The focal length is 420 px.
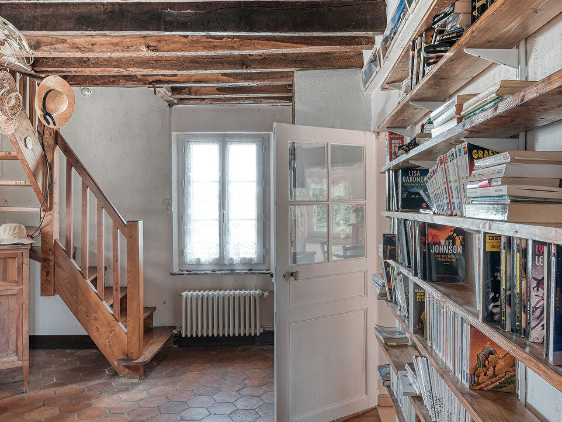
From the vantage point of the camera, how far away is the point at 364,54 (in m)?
3.21

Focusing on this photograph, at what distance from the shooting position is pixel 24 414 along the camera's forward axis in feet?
10.2

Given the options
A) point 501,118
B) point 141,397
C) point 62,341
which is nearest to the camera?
point 501,118

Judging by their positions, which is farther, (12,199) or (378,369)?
(12,199)

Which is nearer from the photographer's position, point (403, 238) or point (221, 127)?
point (403, 238)

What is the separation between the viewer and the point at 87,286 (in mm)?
3701

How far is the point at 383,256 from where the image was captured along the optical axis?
97.8 inches

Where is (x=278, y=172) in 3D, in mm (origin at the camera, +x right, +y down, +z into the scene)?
(-22, -256, 2814)

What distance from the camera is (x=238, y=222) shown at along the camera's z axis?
16.0 ft

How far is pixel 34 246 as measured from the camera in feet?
13.9

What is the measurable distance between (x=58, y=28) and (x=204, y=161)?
2.38m

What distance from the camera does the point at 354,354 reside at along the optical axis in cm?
317

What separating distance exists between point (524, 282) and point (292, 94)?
12.7 feet

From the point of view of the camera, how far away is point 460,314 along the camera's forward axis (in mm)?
1279

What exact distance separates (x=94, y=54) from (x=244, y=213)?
2.35 m

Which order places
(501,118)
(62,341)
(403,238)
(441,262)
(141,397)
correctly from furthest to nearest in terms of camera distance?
(62,341)
(141,397)
(403,238)
(441,262)
(501,118)

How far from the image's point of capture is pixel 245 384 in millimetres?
3684

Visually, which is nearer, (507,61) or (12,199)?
(507,61)

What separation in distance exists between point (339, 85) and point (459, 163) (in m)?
2.36

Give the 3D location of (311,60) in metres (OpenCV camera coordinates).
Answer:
(0.24, -1.21, 3.40)

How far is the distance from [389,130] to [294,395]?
1836 mm

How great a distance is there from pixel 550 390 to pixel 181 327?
13.1ft

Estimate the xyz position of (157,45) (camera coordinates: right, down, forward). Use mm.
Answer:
(-904, -1209, 3026)
